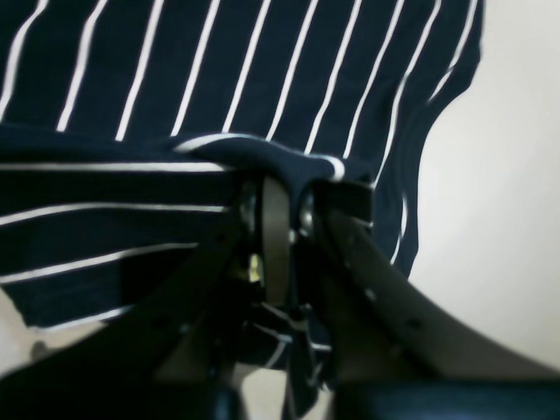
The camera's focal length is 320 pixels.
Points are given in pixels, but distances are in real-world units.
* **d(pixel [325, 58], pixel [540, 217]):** 9.7 in
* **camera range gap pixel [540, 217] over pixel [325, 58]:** 3.4 in
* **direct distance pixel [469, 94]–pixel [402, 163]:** 3.7 in
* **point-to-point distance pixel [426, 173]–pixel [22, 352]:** 10.6 in
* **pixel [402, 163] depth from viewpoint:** 8.1 in
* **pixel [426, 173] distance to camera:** 9.1 in
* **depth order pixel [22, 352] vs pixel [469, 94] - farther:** Pixel [469, 94]
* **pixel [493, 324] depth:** 10.4 in
